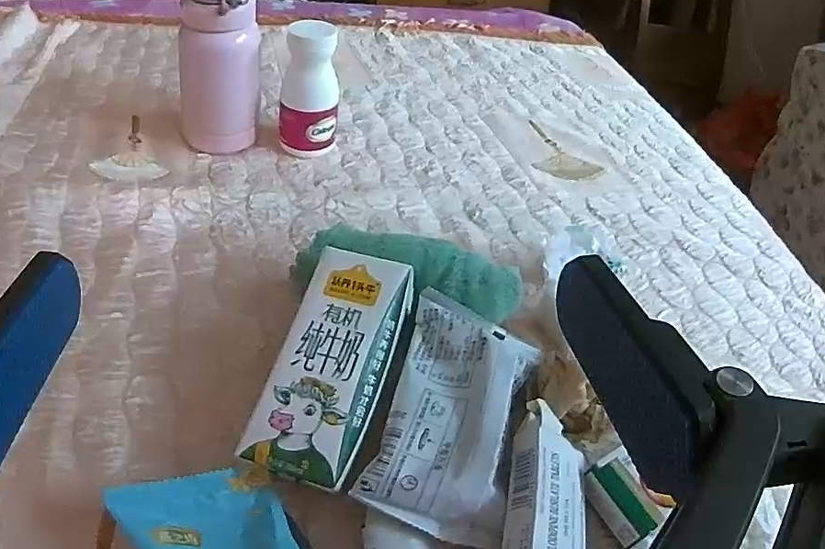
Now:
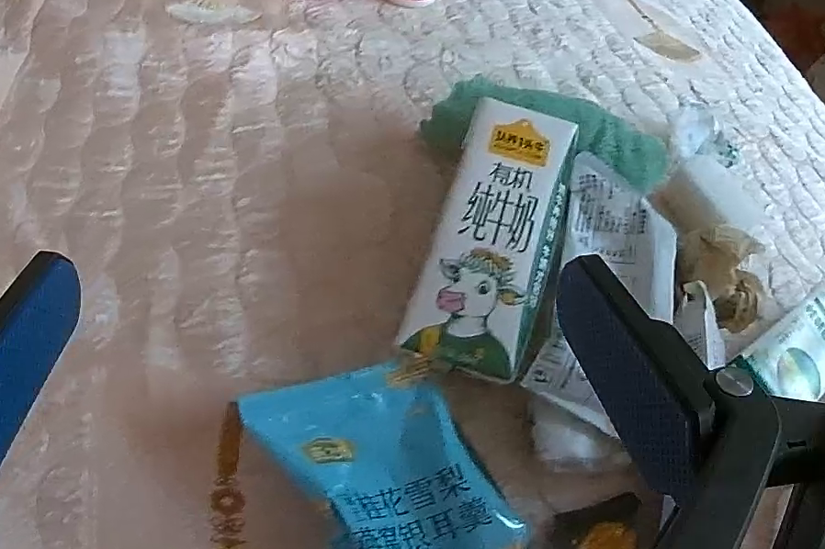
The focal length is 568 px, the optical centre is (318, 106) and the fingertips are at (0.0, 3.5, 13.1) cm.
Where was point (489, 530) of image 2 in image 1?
out of view
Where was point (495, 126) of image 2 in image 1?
[331, 272]
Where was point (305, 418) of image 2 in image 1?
[157, 509]
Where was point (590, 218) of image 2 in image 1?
[431, 347]
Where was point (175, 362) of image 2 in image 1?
[68, 463]
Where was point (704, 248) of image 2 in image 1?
[557, 366]
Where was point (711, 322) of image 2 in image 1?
[549, 439]
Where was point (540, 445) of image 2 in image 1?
[368, 545]
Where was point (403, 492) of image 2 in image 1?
out of view
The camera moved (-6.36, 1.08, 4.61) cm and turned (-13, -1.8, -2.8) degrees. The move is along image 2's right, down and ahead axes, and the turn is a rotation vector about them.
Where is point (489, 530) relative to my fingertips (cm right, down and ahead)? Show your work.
Match in image 1: out of view, so can't triangulate
Depth by eye ≈ 14.6 cm
Right of the camera ≈ 5.8 cm
Down from the camera ≈ 14.4 cm
From the fingertips = (right, down, depth) − fingertips = (5.8, 14.4, 14.6) − (0.0, 3.5, 13.1) = (5.8, 10.9, 1.5) cm
Between the fingers? no
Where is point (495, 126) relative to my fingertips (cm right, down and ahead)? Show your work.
Match in image 1: (331, 272)
Lens distortion: small
With the camera's turn undone = (331, 272) rotated by (13, 1.8, 2.8) degrees = (343, 140)
Parallax in x = 343 − 495 = -152 px
Pixels from centre = 343 − 318 = 25 px
Depth = (focal length × move right − pixels from centre × move ahead) / parallax = (568 × (-6.36) − 25 × 4.61) / (-152) = (-3612.48 − 115.25) / (-152) = -3727.73 / (-152) = 24.5 cm
Right of the camera ≈ 7.9 cm
Down from the camera ≈ 0.9 cm
From the fingertips = (right, down, depth) − fingertips = (7.9, 0.9, 24.5) − (0.0, 3.5, 13.1) = (7.9, -2.6, 11.4) cm
Between the fingers? no
